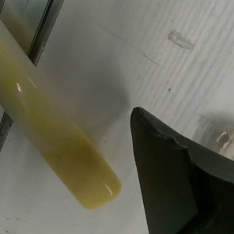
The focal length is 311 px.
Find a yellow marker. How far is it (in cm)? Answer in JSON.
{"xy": [30, 97], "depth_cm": 13.5}
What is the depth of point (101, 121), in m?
0.16
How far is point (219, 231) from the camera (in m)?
0.06
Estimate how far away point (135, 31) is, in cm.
14.0
